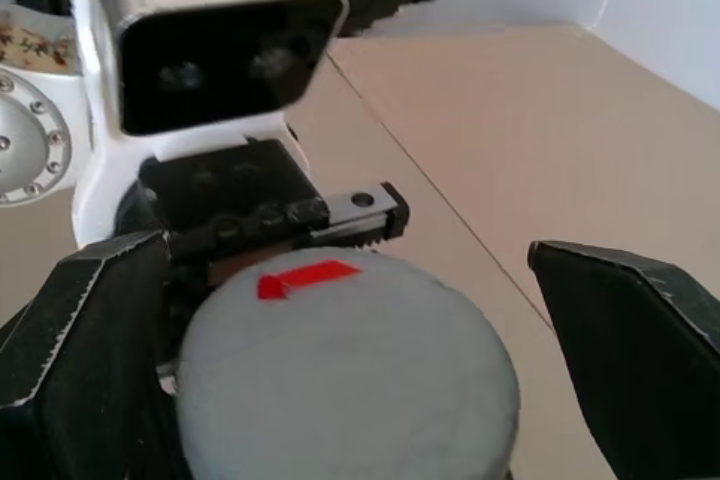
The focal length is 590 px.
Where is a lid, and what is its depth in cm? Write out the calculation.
Pixel: (350, 392)
Edges: (184, 338), (516, 435)
Span in the image = √((516 − 184)² + (435 − 338)²) = 346 px
Physical span ≈ 5.0 cm
Distance from the camera = focal length × physical span ÷ span in the image = 590 × 5.0 ÷ 346 = 8.5 cm
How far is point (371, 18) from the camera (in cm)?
13.7
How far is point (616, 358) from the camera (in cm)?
7.8
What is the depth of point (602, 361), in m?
0.081
